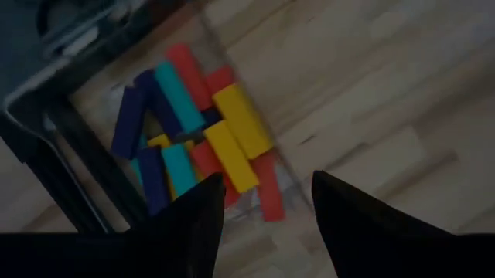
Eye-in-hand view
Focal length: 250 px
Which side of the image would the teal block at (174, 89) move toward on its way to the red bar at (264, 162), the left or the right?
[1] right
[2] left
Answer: 1
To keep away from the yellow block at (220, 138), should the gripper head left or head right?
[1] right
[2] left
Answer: 1
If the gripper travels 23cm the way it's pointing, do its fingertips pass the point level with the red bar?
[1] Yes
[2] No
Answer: 1
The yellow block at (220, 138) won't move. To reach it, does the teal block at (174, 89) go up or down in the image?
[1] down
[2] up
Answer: 1
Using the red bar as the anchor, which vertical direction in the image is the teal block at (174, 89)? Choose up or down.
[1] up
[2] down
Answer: 1
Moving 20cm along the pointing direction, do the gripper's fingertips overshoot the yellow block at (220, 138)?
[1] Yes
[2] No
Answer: 1
